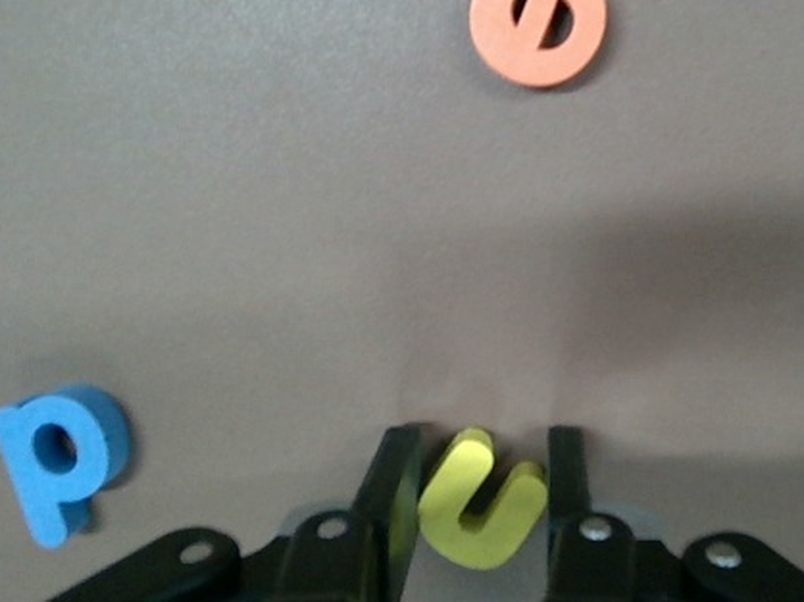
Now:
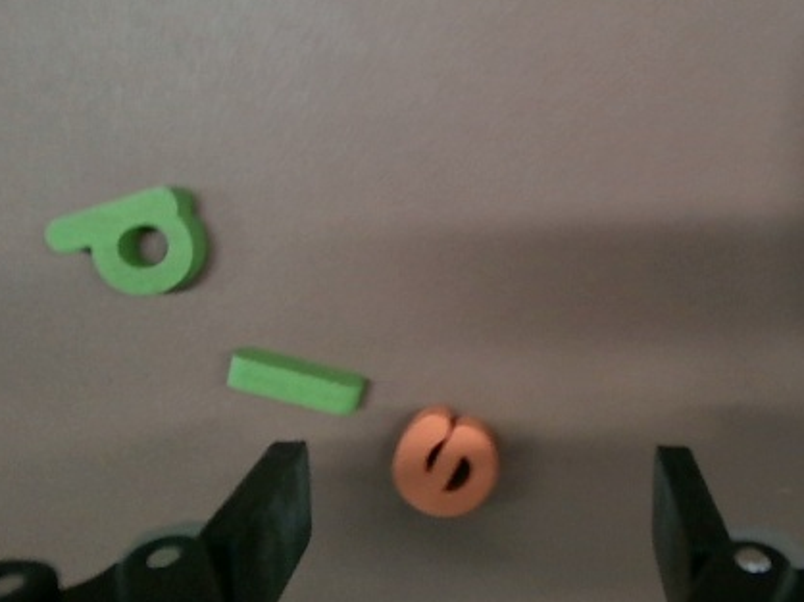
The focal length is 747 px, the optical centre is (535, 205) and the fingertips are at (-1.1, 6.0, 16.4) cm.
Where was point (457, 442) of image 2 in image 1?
out of view
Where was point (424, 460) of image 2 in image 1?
[507, 5]
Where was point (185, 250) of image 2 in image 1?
out of view
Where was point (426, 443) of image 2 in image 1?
out of view
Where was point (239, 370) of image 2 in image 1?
out of view
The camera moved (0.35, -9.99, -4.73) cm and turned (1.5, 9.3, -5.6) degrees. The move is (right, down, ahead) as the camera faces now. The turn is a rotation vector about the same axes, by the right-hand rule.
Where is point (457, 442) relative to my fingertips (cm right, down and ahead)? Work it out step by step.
In image 1: out of view, so can't triangulate
Depth ≈ 18.7 cm
Right of the camera = (x - centre x) × depth / focal length = (457 - 535) × 18.7 / 747 = -2.0 cm
Down from the camera = (y - centre y) × depth / focal length = (442 - 205) × 18.7 / 747 = 5.9 cm
From the fingertips = (right, down, depth) - fingertips = (-2.0, 5.9, 18.7) - (-1.1, 6.0, 16.4) = (-0.9, -0.1, 2.3) cm
Between the fingers? no
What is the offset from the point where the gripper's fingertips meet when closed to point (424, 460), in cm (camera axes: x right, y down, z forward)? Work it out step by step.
In image 1: (507, 5)
Lens distortion: small
With the camera's turn undone = (507, 5) rotated by (-1.5, -9.3, 5.6) degrees = (404, 15)
Parallax in y = 15 - 460 = -445 px
Pixels from centre = 15 - 205 = -190 px
Depth = (focal length × move down - pixels from centre × move ahead) / parallax = (747 × (-9.99) - (-190) × (-4.73)) / (-445) = (-7462.53 - 898.7) / (-445) = -8361.23 / (-445) = 18.8 cm
Right of the camera = (x - centre x) × depth / focal length = (424 - 535) × 18.8 / 747 = -2.8 cm
Down from the camera = (y - centre y) × depth / focal length = (460 - 205) × 18.8 / 747 = 6.4 cm
From the fingertips = (right, down, depth) - fingertips = (-2.8, 6.4, 18.8) - (-1.1, 6.0, 16.4) = (-1.7, 0.4, 2.4) cm
Between the fingers? no
